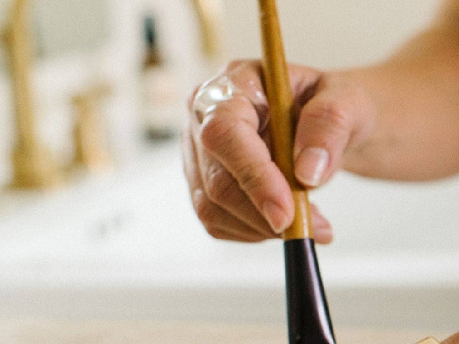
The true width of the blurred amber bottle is 0.03 m.
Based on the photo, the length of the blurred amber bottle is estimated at 0.11 m.
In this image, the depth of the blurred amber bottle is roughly 1.25 m.
